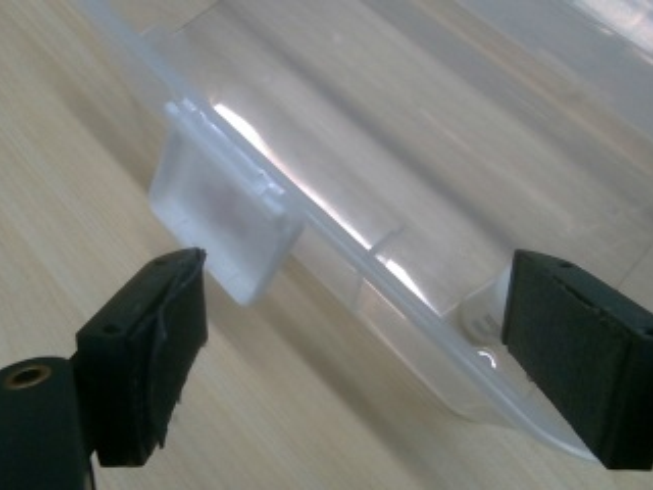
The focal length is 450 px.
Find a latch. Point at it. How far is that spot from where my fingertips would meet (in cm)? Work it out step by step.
Where the fingertips would meet: at (348, 270), depth ≈ 11.2 cm
Latch: at (223, 209), depth ≈ 18.1 cm
Forward = object depth - fingertip depth = 18.1 - 11.2 = 6.9 cm
Right of the fingertips ≈ -4.6 cm
Down from the fingertips ≈ -2.1 cm
Straight-line distance = √(forward² + right² + down²) = √(6.9² + (-4.6)² + (-2.1)²) = 8.6 cm
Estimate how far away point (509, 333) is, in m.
0.10
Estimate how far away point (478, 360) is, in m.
0.23
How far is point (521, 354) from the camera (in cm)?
9.5
